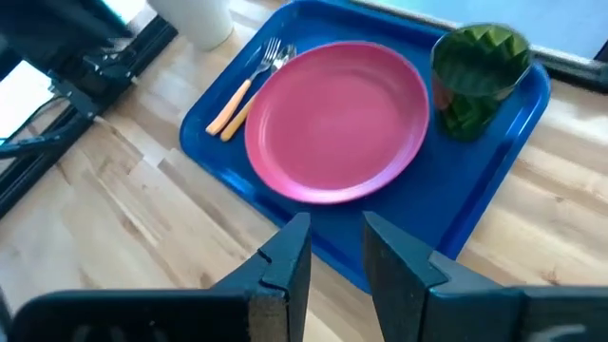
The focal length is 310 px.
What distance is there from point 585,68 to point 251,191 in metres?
0.451

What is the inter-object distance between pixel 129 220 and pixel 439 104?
491mm

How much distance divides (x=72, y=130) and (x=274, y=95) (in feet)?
1.438

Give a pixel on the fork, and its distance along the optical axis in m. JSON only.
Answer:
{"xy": [231, 105], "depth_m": 0.512}

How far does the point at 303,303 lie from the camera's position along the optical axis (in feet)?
0.272

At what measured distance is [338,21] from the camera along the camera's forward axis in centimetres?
53.8

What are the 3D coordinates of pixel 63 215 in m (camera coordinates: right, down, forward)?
(-0.443, 0.077, 0.544)

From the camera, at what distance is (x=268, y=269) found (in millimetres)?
64

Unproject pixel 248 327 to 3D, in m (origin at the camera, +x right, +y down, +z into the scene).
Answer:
(-0.007, 0.018, 0.035)

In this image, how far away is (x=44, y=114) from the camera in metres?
0.683

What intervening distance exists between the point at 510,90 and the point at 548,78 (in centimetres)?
16.4

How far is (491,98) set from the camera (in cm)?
29.6

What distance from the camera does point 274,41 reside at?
0.556 m

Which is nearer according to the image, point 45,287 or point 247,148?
point 247,148

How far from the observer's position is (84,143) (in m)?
0.608

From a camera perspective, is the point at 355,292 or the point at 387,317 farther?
the point at 355,292

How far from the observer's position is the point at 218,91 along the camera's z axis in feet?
1.767

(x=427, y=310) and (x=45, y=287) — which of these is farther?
(x=45, y=287)
